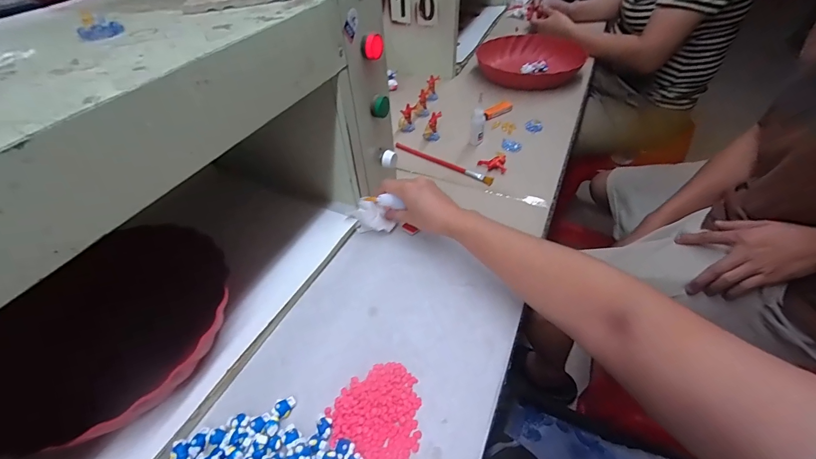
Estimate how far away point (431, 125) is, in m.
0.664
